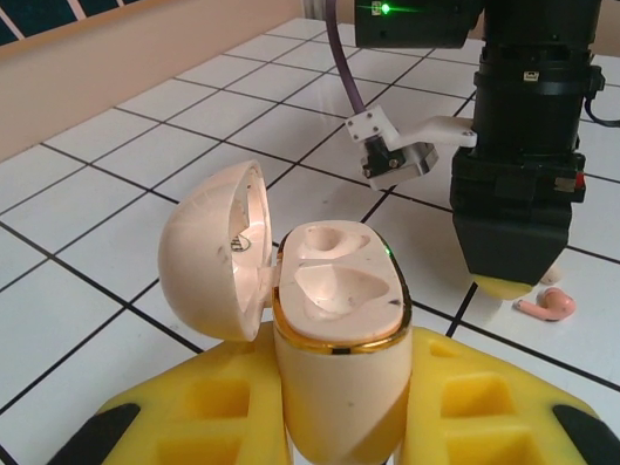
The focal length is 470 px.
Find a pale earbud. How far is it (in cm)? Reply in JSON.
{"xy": [558, 306], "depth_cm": 28.5}
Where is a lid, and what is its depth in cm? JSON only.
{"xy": [217, 239], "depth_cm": 7.2}
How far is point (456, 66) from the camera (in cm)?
61.2
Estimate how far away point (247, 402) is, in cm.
7.1
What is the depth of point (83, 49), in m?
0.546
